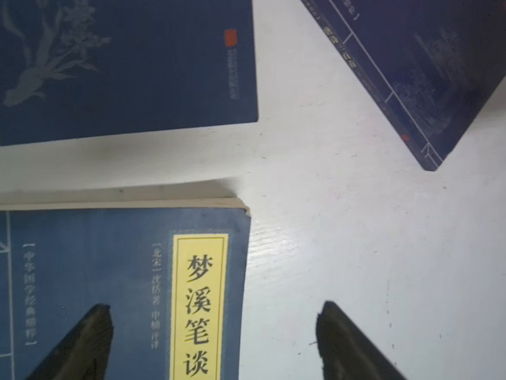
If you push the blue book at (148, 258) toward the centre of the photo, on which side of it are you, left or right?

Left

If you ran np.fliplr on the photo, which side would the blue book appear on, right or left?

Right

